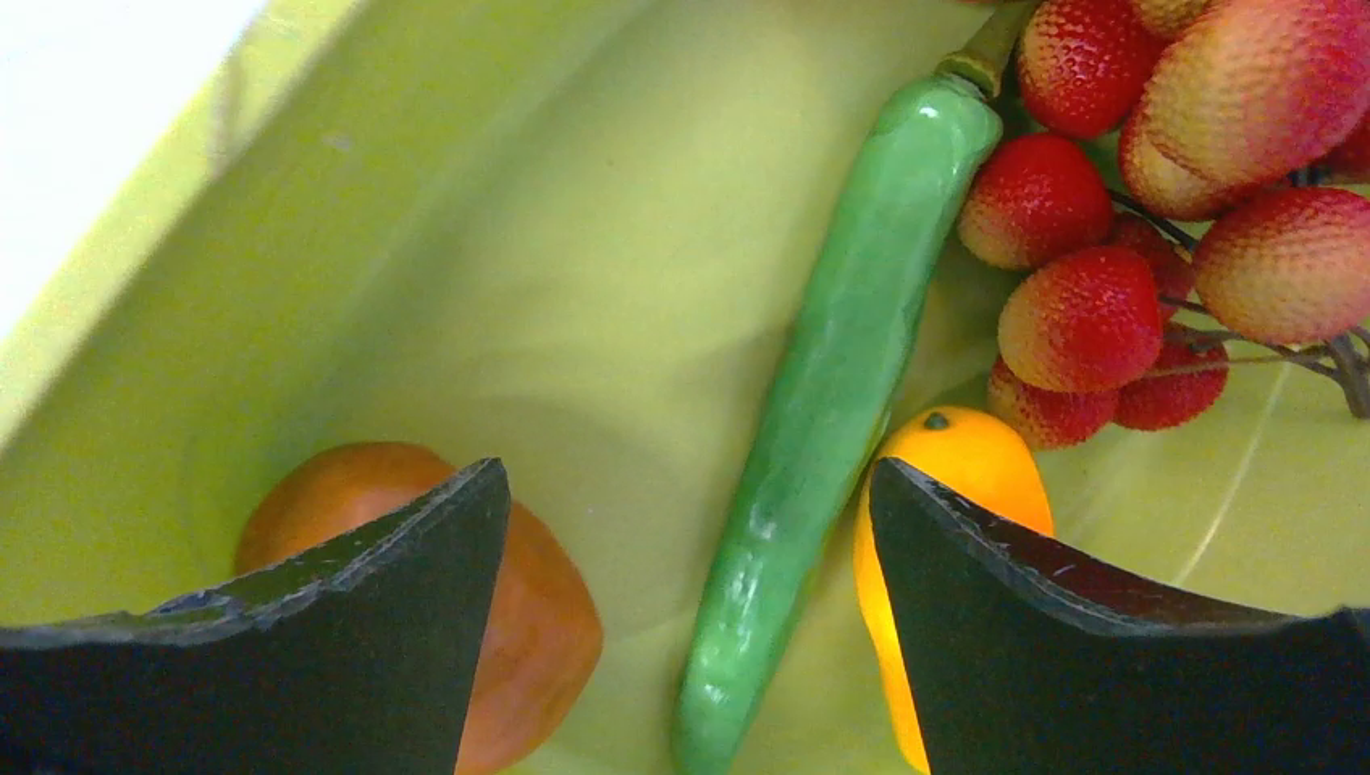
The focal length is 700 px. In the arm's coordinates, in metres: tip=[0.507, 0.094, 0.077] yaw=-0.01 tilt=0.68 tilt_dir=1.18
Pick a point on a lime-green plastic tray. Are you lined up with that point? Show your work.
Lime-green plastic tray: pixel (482, 267)
Where the gripper would land if lowered vertically: (633, 400)
Error right in the picture ≈ -0.039 m
Error up in the picture ≈ 0.040 m
Picture right, in the arm's axes = (cos(yaw), sin(yaw)) = (cos(-0.01), sin(-0.01)) = (1.000, -0.010)
Picture up, in the arm's axes = (-sin(yaw), cos(yaw)) = (0.010, 1.000)
Move = error right · picture right + error up · picture up = -0.039 · (1.000, -0.010) + 0.040 · (0.010, 1.000) = (-0.039, 0.040) m
Goal = tip + move = (0.507, 0.094) + (-0.039, 0.040) = (0.468, 0.134) m
Length of the move = √((-0.039)² + 0.040²) = 0.056 m
Lined up (within 0.02 m)? 0.056 ≥ 0.02, so no
